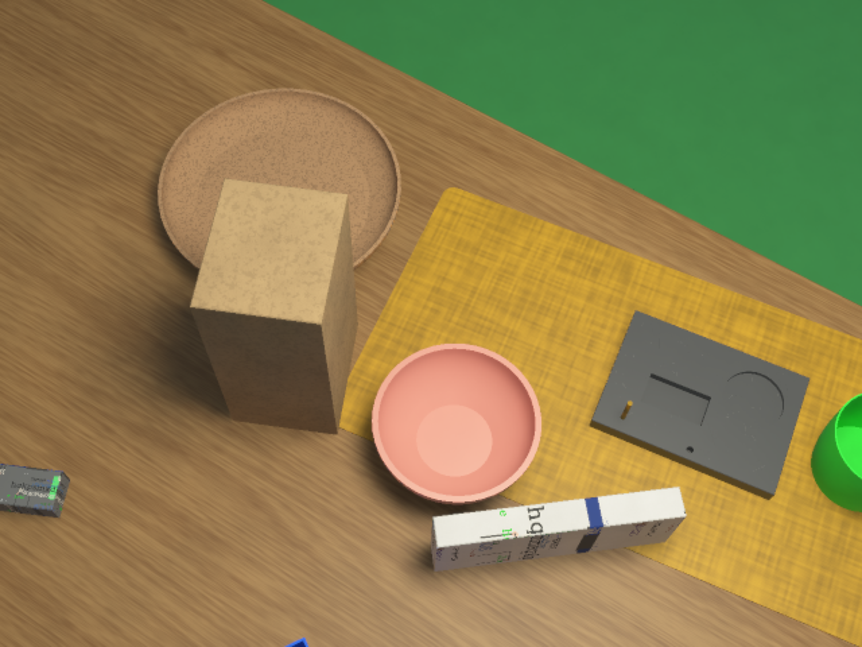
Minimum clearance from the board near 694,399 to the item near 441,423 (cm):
5cm
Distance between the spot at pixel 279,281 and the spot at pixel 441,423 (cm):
23cm
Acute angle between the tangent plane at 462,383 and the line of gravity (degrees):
46°
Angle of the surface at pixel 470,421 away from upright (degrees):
90°
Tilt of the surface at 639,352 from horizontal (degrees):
0°
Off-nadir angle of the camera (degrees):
27°
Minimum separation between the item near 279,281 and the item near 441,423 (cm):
3cm
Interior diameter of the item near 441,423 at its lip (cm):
12cm
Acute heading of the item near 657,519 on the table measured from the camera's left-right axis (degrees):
8°
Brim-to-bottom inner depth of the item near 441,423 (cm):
4cm
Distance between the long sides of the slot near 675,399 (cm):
3cm
